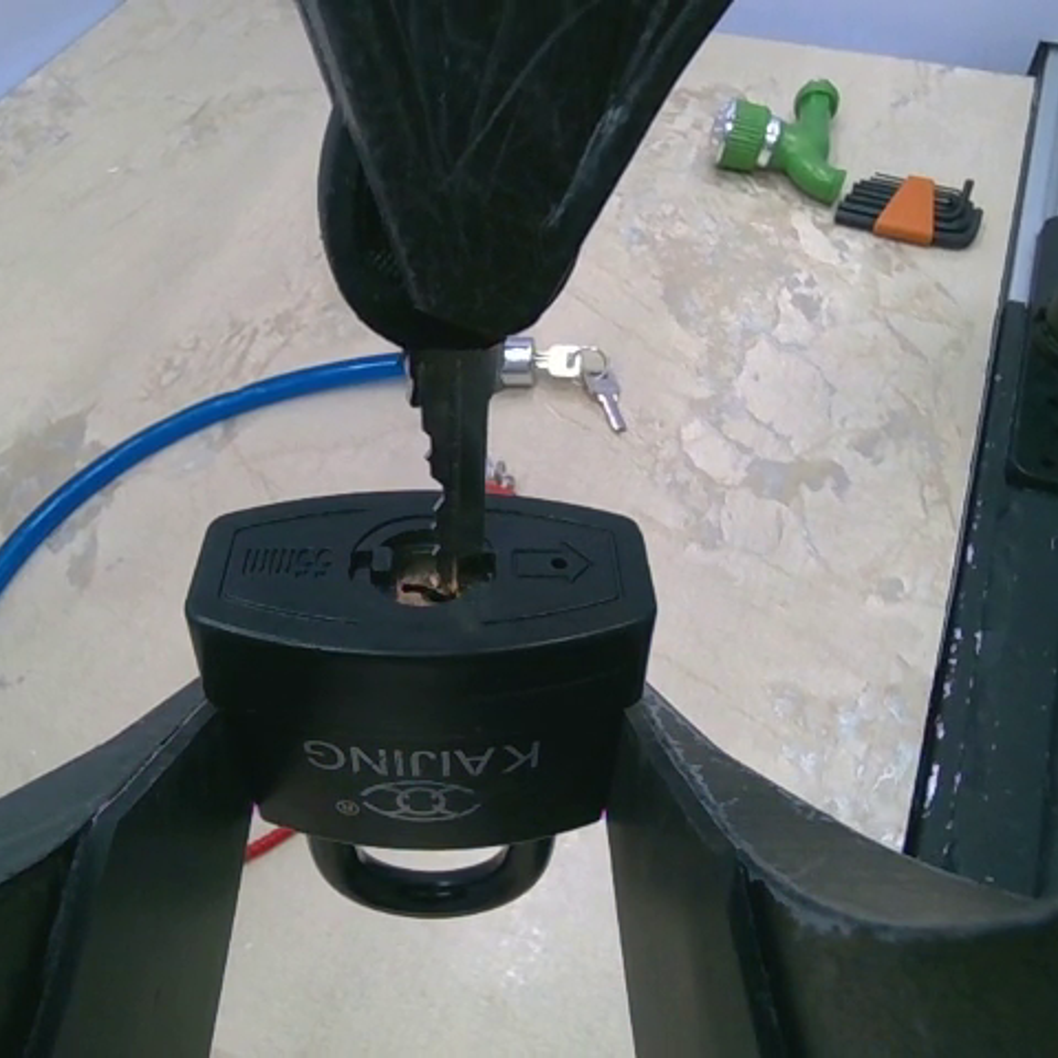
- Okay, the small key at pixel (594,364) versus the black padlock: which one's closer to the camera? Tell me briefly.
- The black padlock is in front.
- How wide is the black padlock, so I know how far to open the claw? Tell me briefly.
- Around 53 millimeters across.
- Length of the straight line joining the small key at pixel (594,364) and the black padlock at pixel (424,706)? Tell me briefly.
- Estimated: 404 millimeters.
